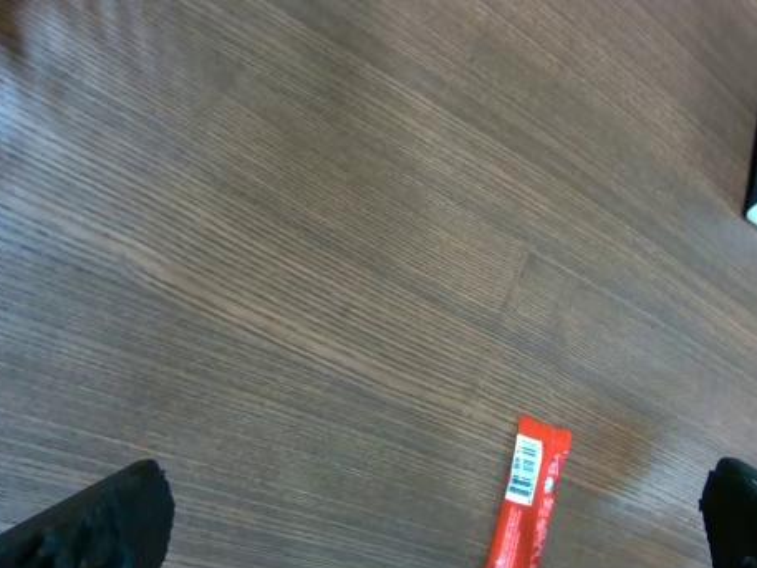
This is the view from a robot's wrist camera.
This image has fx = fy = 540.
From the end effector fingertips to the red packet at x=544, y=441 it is 200 mm.
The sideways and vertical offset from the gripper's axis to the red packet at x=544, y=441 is 55 mm to the right and 120 mm down.
